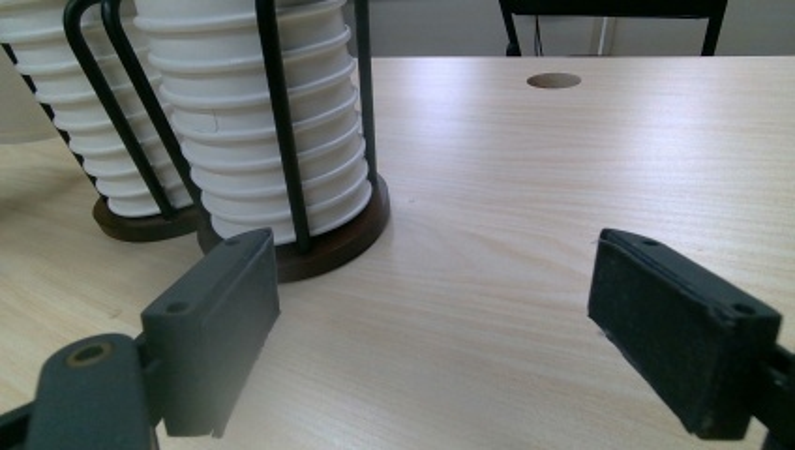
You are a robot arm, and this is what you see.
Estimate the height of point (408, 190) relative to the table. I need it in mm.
Approx. 0 mm
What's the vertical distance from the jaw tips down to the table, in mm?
Approx. 60 mm
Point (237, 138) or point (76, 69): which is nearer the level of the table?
Point (237, 138)
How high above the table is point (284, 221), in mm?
Approx. 29 mm
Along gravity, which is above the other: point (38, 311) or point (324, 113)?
Point (324, 113)
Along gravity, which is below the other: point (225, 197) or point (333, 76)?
Point (225, 197)
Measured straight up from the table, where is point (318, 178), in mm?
Approx. 46 mm
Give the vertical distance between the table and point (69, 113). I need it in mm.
Approx. 77 mm
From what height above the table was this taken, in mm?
Approx. 131 mm
